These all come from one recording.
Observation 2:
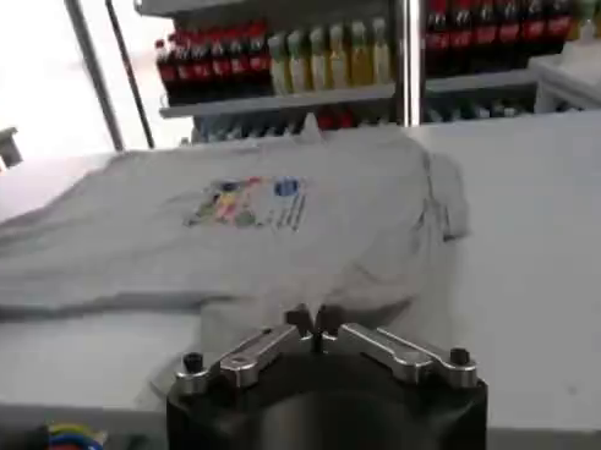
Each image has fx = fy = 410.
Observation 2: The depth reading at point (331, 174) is 0.57 meters.
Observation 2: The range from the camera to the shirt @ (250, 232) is 0.44 meters.
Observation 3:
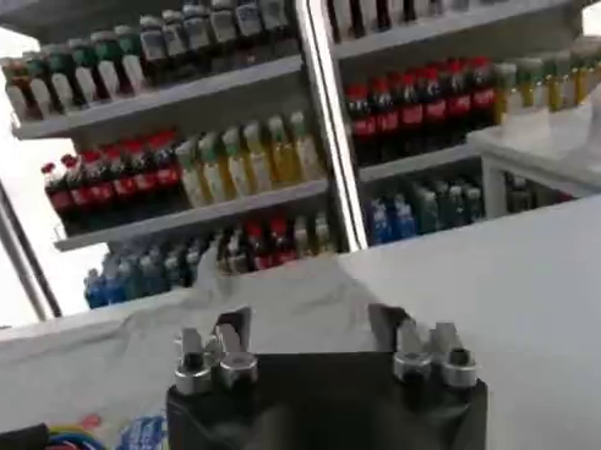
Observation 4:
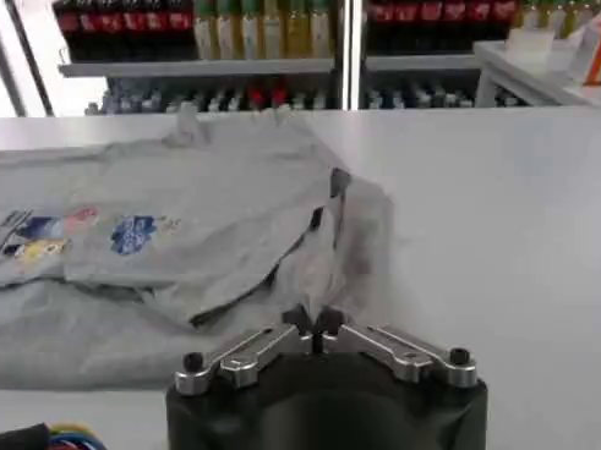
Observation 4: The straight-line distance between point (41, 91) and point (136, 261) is 1.28 meters.
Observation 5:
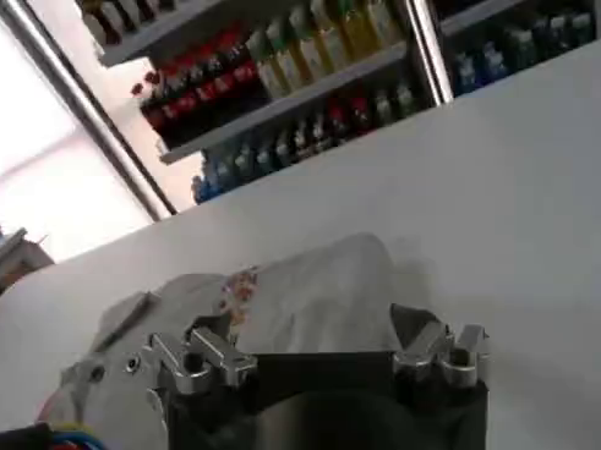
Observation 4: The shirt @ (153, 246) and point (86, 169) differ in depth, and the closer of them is the shirt @ (153, 246).
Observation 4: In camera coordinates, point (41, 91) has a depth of 1.27 meters.
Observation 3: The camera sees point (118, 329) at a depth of 0.45 meters.
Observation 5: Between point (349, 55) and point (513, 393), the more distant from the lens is point (349, 55).
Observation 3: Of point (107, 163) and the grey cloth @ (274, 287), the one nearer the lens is the grey cloth @ (274, 287).
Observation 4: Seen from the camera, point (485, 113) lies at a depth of 0.59 meters.
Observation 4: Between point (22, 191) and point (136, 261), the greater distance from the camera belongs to point (22, 191).
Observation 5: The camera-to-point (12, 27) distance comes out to 1.88 meters.
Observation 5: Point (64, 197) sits 2.44 meters from the camera.
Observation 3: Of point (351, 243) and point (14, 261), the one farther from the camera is point (14, 261).
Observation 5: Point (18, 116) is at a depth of 2.17 meters.
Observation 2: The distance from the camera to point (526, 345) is 0.27 meters.
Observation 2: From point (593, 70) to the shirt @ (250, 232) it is 0.97 meters.
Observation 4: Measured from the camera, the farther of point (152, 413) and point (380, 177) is point (380, 177).
